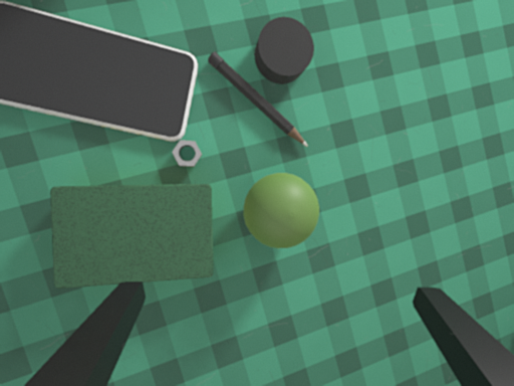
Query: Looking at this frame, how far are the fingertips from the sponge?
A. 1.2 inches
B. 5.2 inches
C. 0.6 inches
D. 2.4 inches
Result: B
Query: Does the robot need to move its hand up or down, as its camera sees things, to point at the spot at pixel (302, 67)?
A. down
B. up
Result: B
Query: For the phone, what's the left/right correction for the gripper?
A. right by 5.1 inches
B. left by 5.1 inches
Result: B
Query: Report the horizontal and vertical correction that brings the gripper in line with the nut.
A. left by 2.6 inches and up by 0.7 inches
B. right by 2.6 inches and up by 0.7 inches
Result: A
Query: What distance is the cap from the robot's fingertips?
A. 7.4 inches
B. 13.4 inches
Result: A
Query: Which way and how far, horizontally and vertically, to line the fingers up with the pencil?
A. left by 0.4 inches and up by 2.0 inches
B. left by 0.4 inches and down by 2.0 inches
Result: A
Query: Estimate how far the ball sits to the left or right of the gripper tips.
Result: Right by 0.3 inches.
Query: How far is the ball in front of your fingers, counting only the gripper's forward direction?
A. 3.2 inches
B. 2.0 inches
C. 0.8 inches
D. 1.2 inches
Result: A
